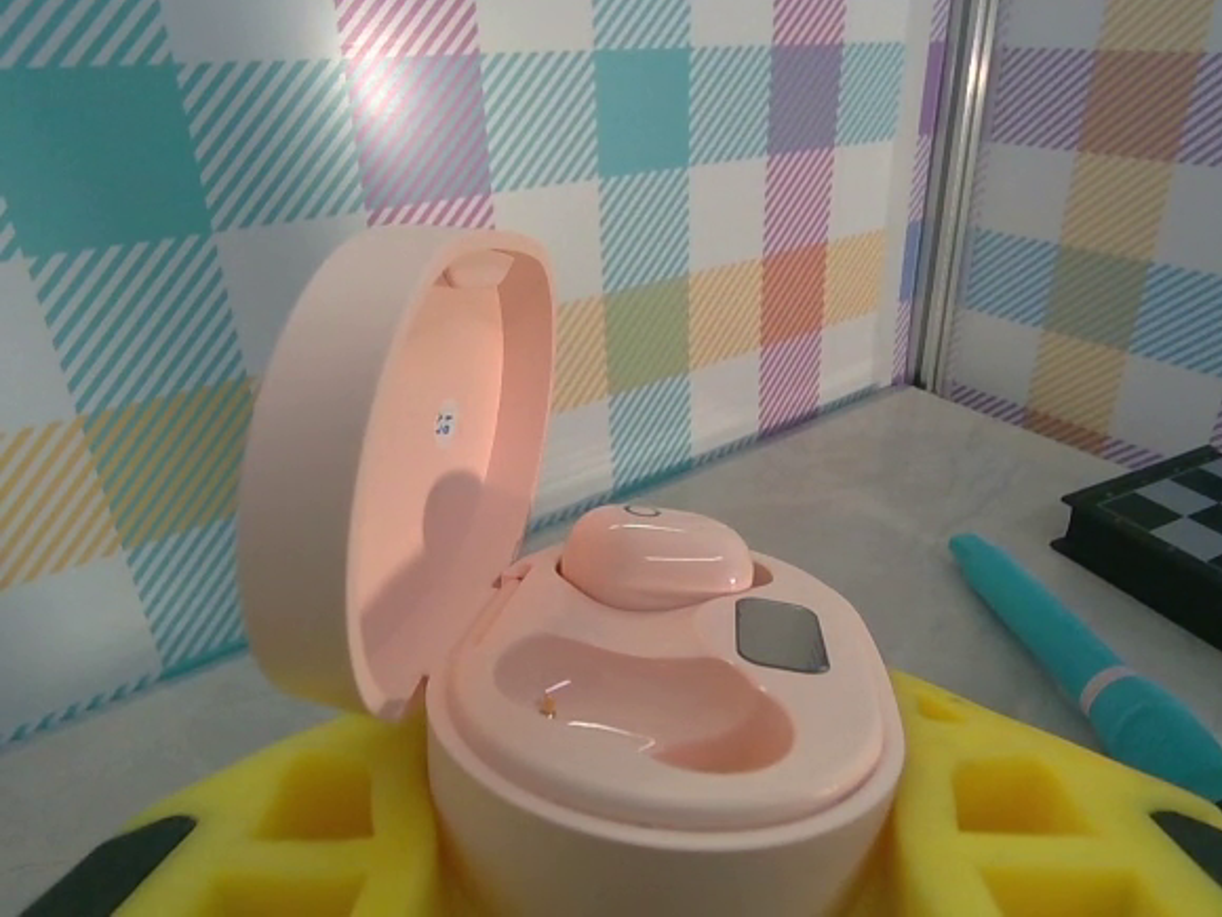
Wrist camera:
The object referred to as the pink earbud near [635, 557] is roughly 2.1 centimetres long.
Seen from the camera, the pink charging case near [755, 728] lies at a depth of 6.7 centimetres.
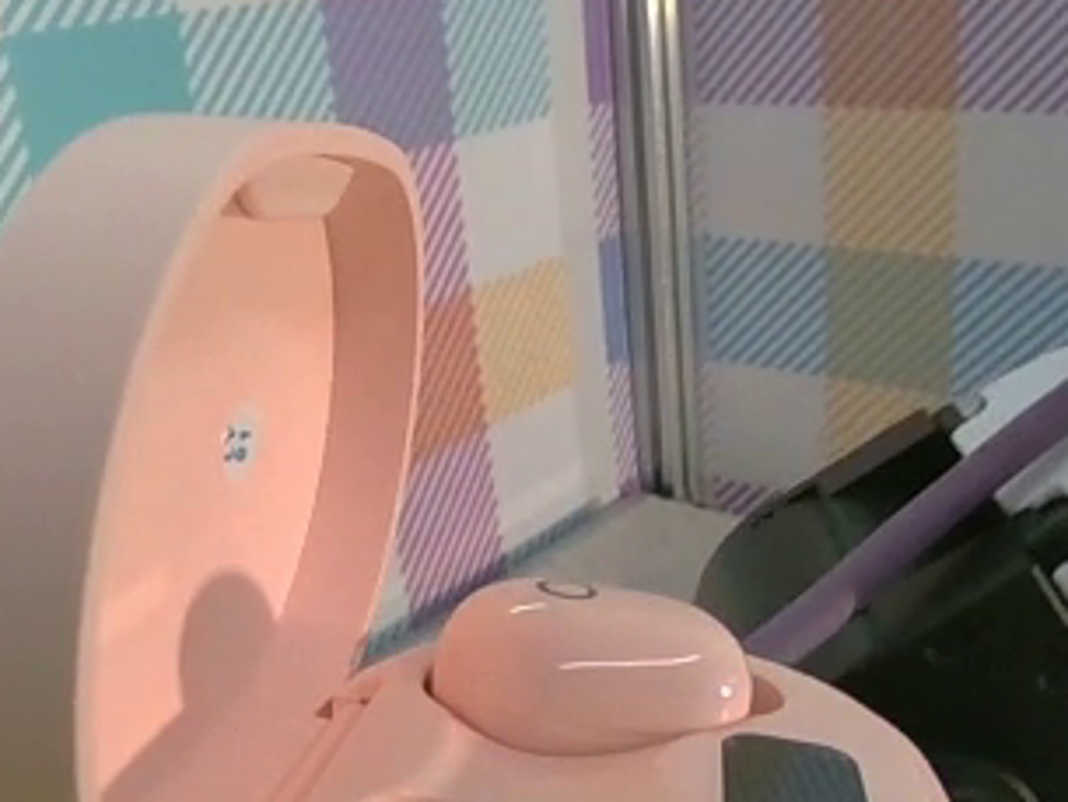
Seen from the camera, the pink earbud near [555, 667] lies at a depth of 8.4 centimetres.
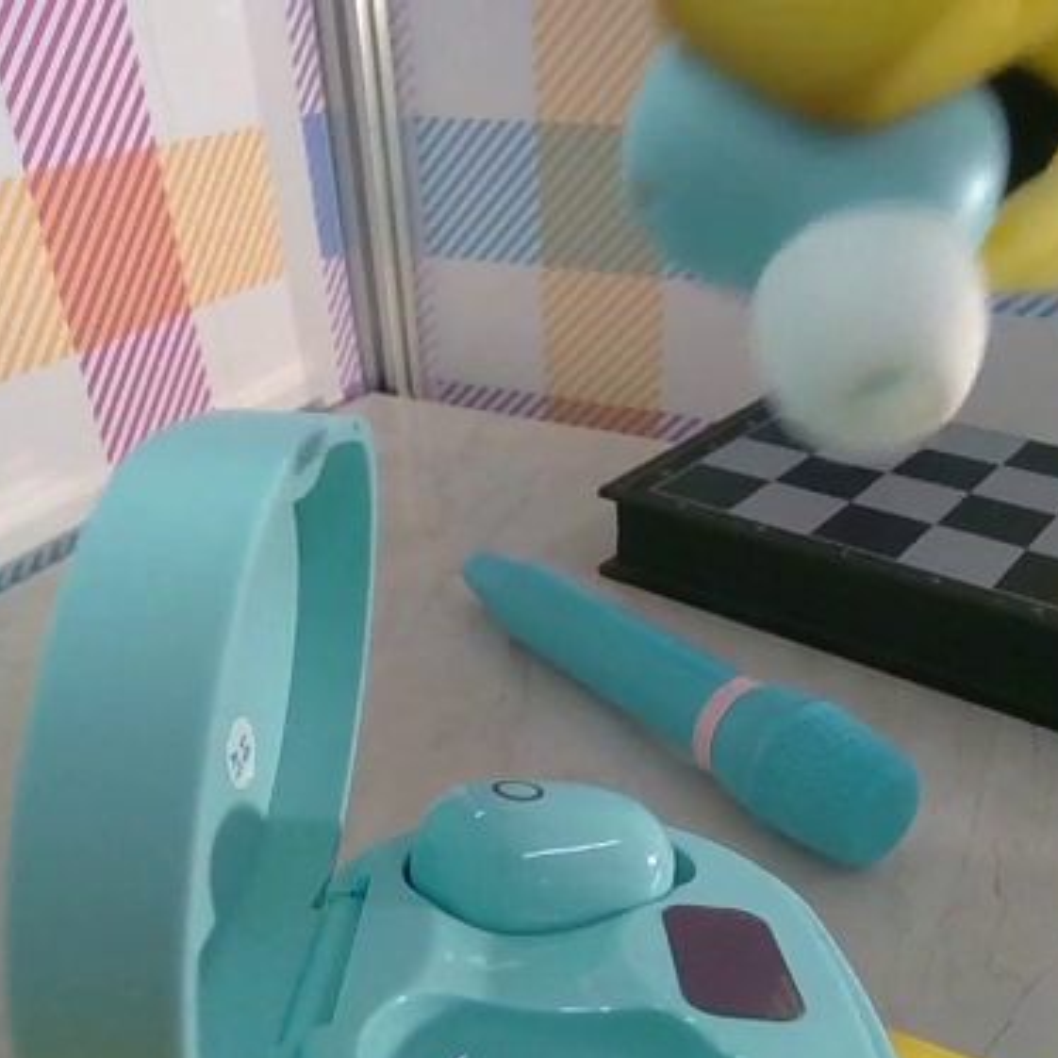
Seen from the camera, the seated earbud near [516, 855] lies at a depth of 8.2 centimetres.
